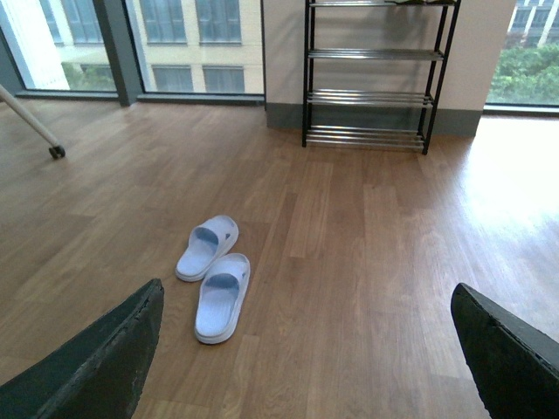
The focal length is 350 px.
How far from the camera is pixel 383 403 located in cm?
57.1

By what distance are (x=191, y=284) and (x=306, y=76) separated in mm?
1016

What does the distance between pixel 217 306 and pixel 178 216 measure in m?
0.424

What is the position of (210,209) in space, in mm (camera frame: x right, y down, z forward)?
(-217, -15, 1085)

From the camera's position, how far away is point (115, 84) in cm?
203.0

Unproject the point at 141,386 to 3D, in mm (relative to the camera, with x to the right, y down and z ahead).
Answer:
(-35, 44, 89)

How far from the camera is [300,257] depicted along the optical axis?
0.882m

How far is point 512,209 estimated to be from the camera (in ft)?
3.467

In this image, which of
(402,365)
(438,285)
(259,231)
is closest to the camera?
(402,365)

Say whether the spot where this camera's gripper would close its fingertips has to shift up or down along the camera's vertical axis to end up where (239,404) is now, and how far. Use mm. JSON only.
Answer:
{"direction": "down", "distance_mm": 296}

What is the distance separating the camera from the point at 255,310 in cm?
74.3

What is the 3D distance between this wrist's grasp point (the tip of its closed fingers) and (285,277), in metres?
0.736

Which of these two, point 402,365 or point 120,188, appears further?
point 120,188

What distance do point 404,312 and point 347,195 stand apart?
501 millimetres

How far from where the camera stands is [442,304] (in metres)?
0.741

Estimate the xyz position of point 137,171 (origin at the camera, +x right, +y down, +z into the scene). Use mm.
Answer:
(-544, -162, 1326)

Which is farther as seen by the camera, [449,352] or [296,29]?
[296,29]

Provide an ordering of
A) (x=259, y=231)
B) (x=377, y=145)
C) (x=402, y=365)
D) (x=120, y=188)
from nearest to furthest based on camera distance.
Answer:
(x=402, y=365)
(x=259, y=231)
(x=120, y=188)
(x=377, y=145)

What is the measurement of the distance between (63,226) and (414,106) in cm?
141.0

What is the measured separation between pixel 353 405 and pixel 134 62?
2.141 m

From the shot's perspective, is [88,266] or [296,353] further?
[88,266]

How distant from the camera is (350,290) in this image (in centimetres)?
78.6

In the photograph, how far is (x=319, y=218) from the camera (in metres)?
1.034

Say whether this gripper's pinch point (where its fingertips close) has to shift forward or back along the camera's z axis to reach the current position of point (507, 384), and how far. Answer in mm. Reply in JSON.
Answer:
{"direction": "back", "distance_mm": 23}

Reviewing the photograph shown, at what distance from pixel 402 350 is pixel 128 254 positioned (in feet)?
2.259

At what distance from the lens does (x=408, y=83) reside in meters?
1.459

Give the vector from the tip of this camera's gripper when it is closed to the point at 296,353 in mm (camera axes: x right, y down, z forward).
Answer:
(24, 241, 556)
